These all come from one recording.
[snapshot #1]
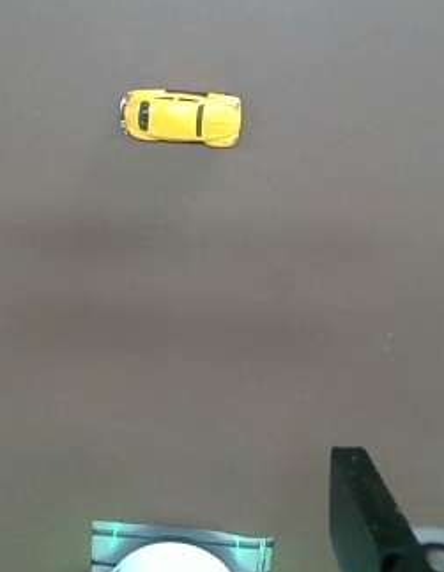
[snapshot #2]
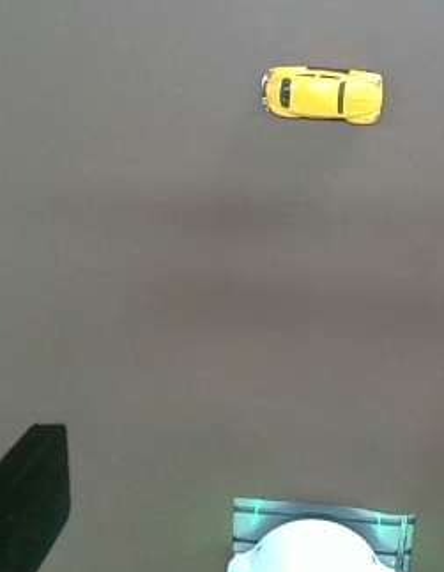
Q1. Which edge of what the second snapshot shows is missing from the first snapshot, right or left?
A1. left

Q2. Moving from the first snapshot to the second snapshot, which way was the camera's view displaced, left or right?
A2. left

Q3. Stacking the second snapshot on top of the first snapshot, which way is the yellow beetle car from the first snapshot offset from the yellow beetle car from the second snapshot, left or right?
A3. left

